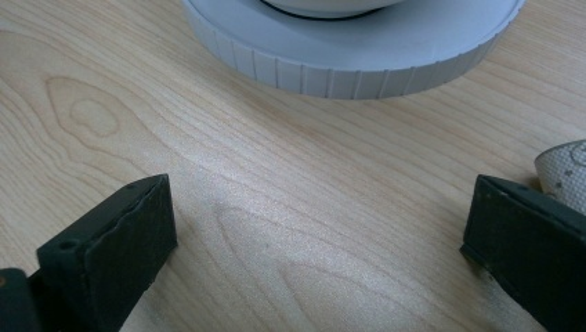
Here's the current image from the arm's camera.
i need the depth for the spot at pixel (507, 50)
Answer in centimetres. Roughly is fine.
about 13 centimetres
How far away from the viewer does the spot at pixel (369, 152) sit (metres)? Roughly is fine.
about 0.11 metres
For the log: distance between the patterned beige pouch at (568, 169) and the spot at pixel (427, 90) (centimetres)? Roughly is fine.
about 5 centimetres
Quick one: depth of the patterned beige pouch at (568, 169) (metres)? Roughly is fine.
about 0.09 metres
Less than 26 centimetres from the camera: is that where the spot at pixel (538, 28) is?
yes
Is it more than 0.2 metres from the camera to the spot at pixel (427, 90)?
no
